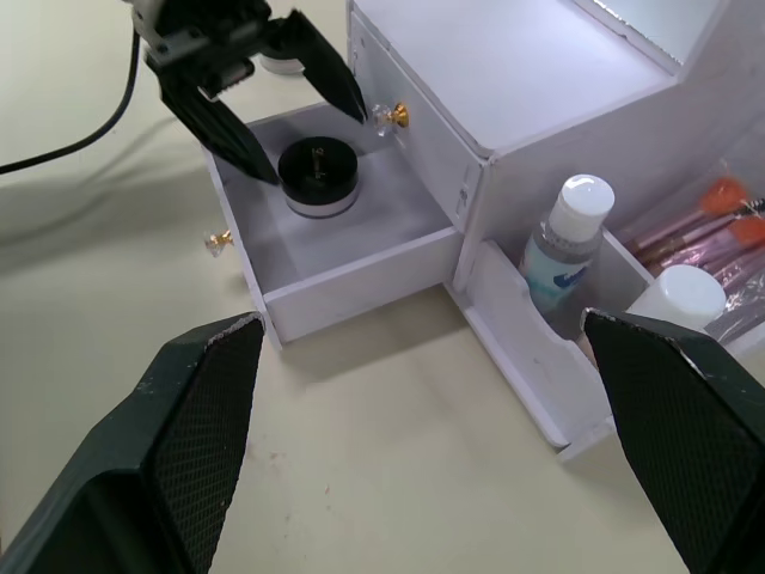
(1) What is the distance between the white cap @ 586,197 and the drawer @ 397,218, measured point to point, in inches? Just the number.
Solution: 5.6
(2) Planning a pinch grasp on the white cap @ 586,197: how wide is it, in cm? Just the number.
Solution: 2.1
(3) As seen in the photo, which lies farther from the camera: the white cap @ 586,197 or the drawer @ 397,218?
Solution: drawer
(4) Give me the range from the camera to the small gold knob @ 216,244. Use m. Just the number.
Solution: 0.286
